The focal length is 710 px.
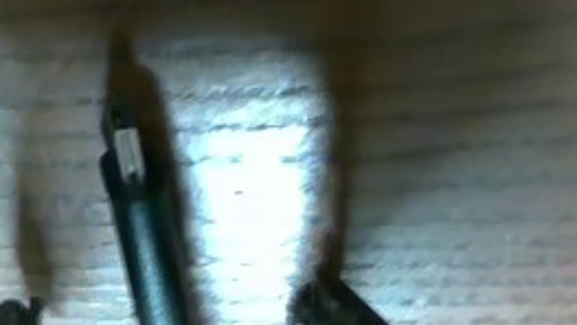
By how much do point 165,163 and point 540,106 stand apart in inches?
1.65

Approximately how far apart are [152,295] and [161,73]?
2.9 cm

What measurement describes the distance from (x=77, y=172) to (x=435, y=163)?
0.042 metres

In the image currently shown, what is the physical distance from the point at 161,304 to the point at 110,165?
0.066 feet

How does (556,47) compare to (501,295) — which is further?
(501,295)

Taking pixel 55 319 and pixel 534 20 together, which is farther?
pixel 55 319

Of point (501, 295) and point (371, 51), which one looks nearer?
point (371, 51)

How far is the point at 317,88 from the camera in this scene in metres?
0.080

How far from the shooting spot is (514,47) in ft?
0.255

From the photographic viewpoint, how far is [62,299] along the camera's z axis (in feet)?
0.326

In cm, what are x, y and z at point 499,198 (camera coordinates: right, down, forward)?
(2.4, 0.4, 9.1)

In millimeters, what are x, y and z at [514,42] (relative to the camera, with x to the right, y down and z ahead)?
(23, -12, 77)

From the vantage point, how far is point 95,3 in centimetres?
7.1

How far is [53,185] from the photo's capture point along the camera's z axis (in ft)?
0.283

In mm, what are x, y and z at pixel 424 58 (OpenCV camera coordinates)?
(14, -11, 78)

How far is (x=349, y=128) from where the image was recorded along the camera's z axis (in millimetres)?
83

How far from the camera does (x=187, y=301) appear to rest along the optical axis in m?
0.100

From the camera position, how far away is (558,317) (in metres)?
0.105

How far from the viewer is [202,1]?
7.2cm

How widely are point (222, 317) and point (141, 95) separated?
0.038m
